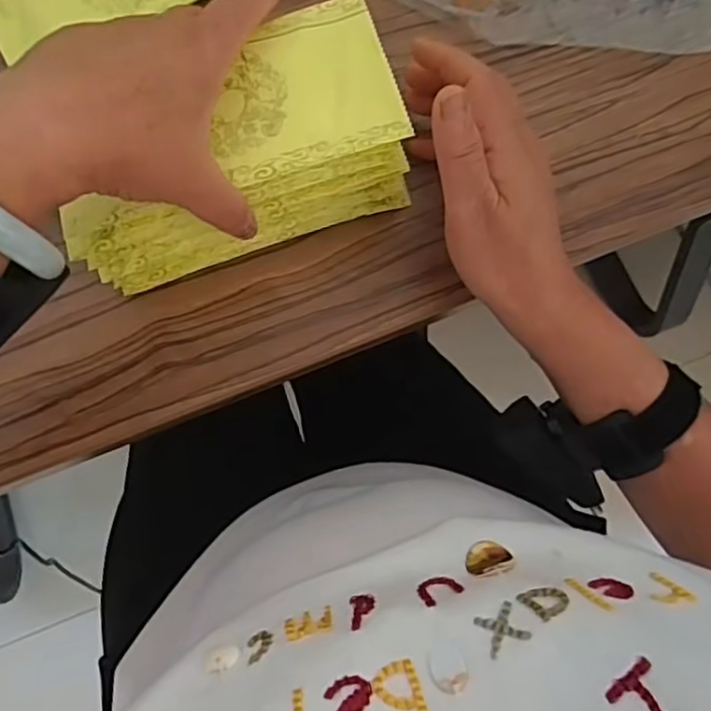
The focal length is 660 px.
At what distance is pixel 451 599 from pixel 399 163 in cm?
21.2

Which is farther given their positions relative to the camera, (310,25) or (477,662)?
(310,25)

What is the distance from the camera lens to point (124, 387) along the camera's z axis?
36.1cm

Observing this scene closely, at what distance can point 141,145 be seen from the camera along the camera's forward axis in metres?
0.242

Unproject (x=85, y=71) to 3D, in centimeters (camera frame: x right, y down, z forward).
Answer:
(-10.0, -10.5, 23.0)

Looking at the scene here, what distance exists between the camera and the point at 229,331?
36.9 cm

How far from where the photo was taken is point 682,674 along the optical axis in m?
0.211

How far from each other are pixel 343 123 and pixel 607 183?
0.177 metres

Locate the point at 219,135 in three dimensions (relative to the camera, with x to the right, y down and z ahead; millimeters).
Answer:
(-67, -107, 309)

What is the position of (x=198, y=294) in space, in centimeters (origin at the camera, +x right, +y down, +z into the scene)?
(-9.2, -3.6, 37.5)

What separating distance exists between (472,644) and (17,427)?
0.258 meters

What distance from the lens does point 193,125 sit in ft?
0.882

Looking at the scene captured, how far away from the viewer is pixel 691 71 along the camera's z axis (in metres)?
0.410

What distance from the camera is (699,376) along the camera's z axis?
4.099 ft

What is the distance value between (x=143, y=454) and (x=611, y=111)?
17.75 inches

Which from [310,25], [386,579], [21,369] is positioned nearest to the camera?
[386,579]

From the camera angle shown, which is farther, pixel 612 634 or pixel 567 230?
pixel 567 230

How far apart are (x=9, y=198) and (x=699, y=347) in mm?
1252

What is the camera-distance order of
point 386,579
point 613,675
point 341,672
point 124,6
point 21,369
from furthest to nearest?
point 124,6, point 21,369, point 386,579, point 341,672, point 613,675

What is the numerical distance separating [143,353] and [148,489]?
0.242 m

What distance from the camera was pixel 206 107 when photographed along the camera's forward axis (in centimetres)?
27.2

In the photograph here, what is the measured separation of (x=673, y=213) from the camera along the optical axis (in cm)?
39.0

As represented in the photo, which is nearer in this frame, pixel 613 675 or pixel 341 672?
pixel 613 675
